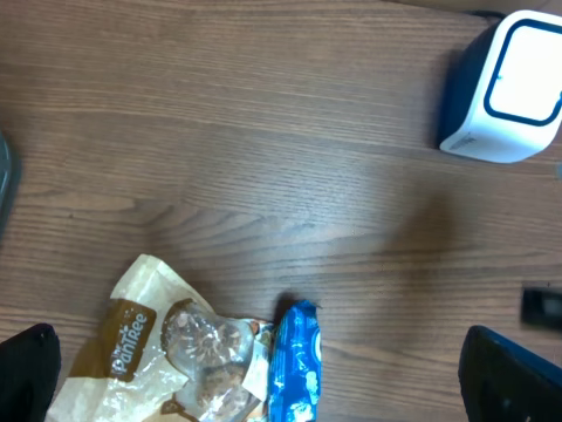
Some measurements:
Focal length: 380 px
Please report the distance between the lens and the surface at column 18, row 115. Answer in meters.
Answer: About 0.375m
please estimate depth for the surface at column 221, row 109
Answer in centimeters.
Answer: About 40.0cm
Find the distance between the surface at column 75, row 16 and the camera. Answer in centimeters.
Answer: About 38.7cm
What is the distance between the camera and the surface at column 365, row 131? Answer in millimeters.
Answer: About 417mm
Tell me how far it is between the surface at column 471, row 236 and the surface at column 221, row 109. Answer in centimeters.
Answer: About 30.1cm
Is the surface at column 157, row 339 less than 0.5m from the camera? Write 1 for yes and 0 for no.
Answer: 1
